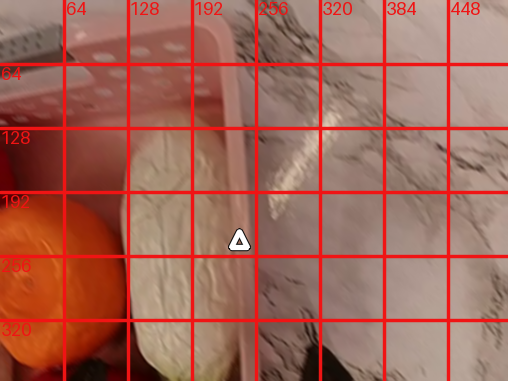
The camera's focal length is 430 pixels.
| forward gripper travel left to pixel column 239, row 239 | 4.4 centimeters |
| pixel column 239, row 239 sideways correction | 1.3 centimeters to the right |
